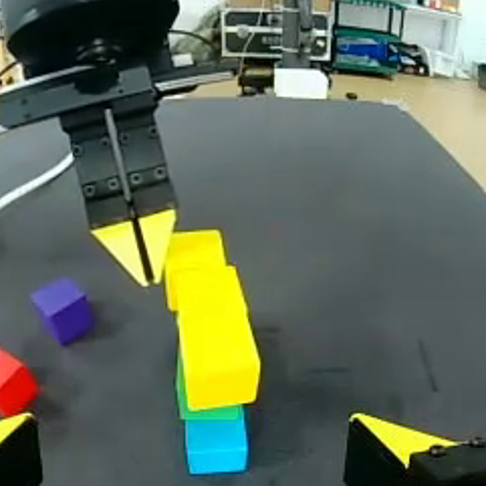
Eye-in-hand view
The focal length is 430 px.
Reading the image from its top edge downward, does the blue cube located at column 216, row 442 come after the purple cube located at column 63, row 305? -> yes
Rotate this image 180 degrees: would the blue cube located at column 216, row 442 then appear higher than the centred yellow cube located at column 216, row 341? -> yes
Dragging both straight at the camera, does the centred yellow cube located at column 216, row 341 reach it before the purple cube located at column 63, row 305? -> yes
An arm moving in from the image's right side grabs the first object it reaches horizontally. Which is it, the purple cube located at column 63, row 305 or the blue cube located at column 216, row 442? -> the blue cube
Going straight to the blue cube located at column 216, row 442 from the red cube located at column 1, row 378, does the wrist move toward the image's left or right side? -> right
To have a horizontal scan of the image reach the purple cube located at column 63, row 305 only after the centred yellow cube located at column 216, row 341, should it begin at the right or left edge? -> right
